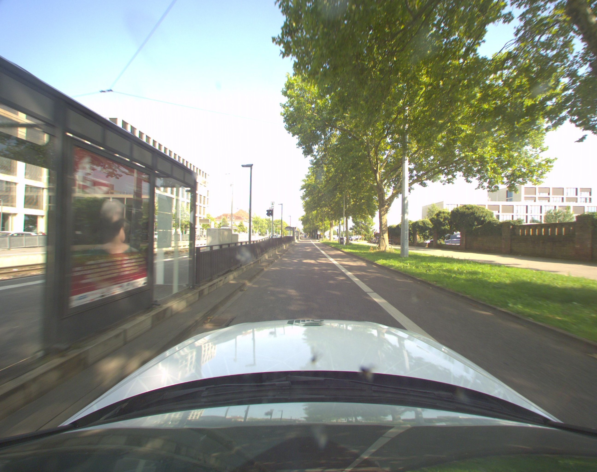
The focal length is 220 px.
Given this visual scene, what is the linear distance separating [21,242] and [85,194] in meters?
29.1

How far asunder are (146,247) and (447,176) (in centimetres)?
2748

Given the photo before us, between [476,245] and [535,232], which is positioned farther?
[476,245]

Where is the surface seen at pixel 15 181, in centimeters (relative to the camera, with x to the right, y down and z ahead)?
(-3499, -634, 2718)

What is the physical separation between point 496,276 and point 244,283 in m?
8.17

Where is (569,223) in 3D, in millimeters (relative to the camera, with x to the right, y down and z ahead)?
(16086, -664, 13495)

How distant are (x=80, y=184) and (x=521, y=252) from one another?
5510 centimetres

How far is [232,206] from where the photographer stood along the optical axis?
773cm

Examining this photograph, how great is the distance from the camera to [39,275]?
7644mm

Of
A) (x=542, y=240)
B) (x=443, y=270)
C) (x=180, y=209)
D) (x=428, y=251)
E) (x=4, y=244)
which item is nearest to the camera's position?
(x=180, y=209)

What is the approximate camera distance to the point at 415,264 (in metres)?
10.1

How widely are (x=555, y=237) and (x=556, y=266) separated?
553 centimetres

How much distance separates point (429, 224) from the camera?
3008cm

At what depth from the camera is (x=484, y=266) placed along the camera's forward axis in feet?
32.2

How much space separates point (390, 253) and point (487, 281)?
34.4 feet

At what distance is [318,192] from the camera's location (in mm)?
34362

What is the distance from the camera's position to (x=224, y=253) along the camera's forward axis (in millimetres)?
6832

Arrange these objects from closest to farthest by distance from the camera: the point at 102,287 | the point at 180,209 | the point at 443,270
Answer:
the point at 180,209 → the point at 102,287 → the point at 443,270

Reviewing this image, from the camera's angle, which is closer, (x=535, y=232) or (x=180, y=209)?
(x=180, y=209)

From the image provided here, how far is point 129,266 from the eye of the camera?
7548 millimetres

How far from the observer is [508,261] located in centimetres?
1224

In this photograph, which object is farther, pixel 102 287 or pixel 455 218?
pixel 455 218

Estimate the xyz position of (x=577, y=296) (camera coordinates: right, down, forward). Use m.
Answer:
(5.95, 1.31, 4.84)
